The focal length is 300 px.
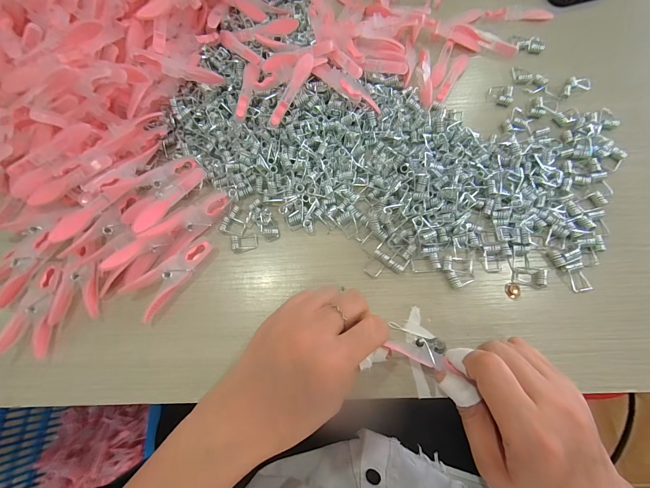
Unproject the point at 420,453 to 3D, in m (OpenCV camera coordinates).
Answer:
(0.101, 0.222, 0.316)

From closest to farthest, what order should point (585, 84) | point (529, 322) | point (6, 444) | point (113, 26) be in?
point (529, 322) < point (113, 26) < point (585, 84) < point (6, 444)

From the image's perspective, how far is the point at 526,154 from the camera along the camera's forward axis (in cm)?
27.8

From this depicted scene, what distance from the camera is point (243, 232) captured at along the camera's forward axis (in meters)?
0.27

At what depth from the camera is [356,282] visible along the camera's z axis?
0.822ft

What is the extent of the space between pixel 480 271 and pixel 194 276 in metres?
0.24

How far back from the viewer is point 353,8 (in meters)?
0.36

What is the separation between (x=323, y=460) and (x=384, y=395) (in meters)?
0.15

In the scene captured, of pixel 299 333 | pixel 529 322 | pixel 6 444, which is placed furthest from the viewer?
pixel 6 444

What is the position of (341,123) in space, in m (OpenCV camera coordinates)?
(0.016, -0.117, 0.290)

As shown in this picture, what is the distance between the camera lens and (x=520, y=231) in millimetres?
250

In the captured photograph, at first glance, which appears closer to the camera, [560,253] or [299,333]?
[299,333]

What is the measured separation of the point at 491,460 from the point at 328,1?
47.9cm

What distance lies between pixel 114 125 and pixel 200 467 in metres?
0.29

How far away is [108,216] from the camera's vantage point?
0.27 m

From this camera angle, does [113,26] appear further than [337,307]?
Yes

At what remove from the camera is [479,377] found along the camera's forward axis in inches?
6.79

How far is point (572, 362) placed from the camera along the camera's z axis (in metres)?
0.22

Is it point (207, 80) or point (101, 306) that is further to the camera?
point (207, 80)

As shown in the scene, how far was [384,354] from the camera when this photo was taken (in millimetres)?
212

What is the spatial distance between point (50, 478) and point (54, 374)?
0.81 metres

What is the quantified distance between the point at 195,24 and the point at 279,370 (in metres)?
0.36

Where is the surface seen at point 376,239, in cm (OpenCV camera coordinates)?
(4.5, -0.4, 26.3)
